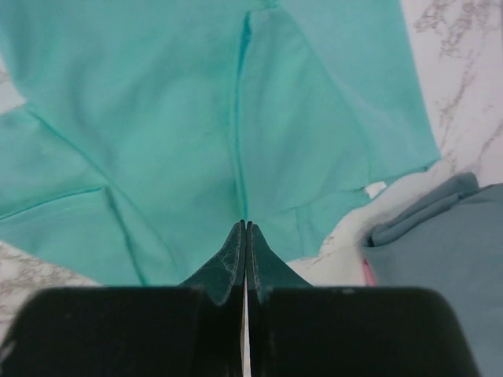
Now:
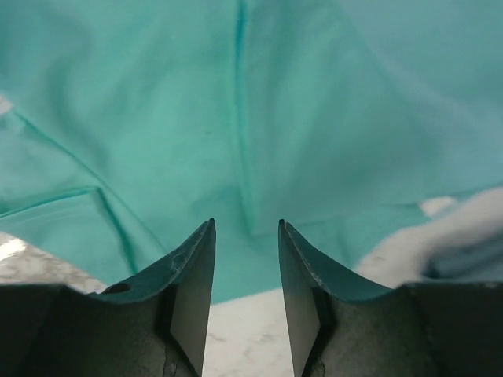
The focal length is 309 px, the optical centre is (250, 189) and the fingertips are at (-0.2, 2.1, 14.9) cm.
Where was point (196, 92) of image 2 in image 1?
[197, 97]
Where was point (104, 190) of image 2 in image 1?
[111, 188]
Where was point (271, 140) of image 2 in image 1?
[257, 139]
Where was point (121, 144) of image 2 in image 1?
[129, 142]
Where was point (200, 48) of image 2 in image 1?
[200, 60]
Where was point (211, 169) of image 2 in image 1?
[209, 165]
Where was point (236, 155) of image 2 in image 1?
[230, 152]
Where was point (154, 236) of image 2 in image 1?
[156, 232]
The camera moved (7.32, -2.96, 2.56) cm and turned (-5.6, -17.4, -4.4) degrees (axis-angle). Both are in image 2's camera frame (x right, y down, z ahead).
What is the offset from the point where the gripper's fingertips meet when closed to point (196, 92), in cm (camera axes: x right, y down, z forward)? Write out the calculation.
Match in image 1: (197, 97)
Lens distortion: small
Corrected for the turn = (197, 97) rotated by (5.6, 17.4, 4.4) degrees = (300, 63)
Parallax in x = 300 - 196 = 104 px
Pixels from centre = 300 - 250 = 50 px
Depth = (focal length * move right - pixels from centre * move ahead) / parallax = (309 * 7.32 - 50 * 2.56) / 104 = (2261.88 - 128) / 104 = 2133.88 / 104 = 20.5 cm
Right of the camera = (x - centre x) * depth / focal length = (196 - 250) * 20.5 / 309 = -3.6 cm
Down from the camera = (y - centre y) * depth / focal length = (92 - 189) * 20.5 / 309 = -6.4 cm
Offset = (right, down, depth) - fingertips = (-3.6, -6.4, 20.5) - (-0.2, 2.1, 14.9) = (-3.4, -8.5, 5.6) cm
Between the fingers? no
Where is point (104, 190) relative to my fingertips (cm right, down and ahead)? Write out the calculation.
Match in image 1: (111, 188)
Lens distortion: small
Corrected for the turn = (111, 188) rotated by (5.6, 17.4, 4.4) degrees = (214, 152)
Parallax in x = 214 - 104 = 110 px
Pixels from centre = 214 - 250 = -36 px
Depth = (focal length * move right - pixels from centre * move ahead) / parallax = (309 * 7.32 - (-36) * 2.56) / 110 = (2261.88 - (-92.16)) / 110 = 2354.04 / 110 = 21.4 cm
Right of the camera = (x - centre x) * depth / focal length = (104 - 250) * 21.4 / 309 = -10.1 cm
Down from the camera = (y - centre y) * depth / focal length = (190 - 189) * 21.4 / 309 = 0.1 cm
Offset = (right, down, depth) - fingertips = (-10.1, 0.1, 21.4) - (-0.2, 2.1, 14.9) = (-9.9, -2.0, 6.5) cm
Between the fingers? no
